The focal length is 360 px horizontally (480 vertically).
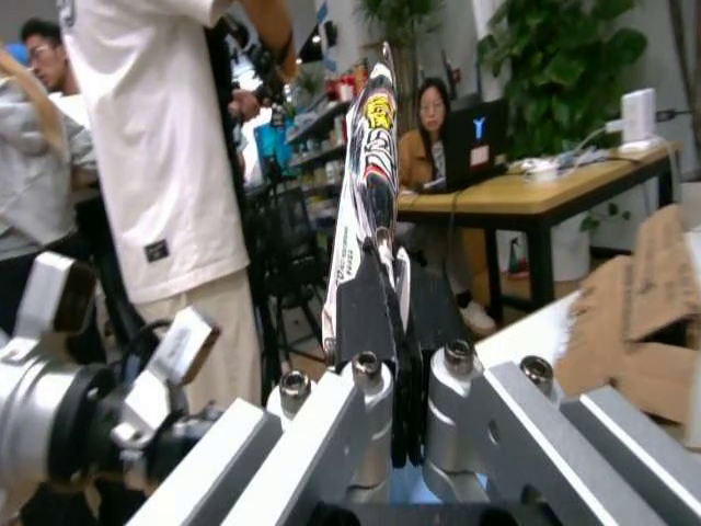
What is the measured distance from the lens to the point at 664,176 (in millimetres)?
1295

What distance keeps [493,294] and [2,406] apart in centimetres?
228.3

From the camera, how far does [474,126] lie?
4.992ft

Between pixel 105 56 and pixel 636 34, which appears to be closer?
pixel 105 56

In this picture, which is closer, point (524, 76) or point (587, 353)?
point (587, 353)

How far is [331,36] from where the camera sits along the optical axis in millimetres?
3927

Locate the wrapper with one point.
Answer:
(369, 176)

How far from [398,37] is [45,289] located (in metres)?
3.368

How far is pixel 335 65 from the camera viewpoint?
3.993m

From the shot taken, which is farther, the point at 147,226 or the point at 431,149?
the point at 431,149

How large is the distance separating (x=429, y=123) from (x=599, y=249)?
157.7 cm

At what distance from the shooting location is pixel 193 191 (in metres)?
0.749

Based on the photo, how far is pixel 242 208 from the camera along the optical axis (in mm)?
840

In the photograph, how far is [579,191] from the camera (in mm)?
1080

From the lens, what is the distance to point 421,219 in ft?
5.067

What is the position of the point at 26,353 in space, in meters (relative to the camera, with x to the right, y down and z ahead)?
(-0.234, 0.049, 0.251)

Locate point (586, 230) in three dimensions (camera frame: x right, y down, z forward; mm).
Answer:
(1554, -158, 2313)

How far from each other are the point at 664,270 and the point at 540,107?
2.320m
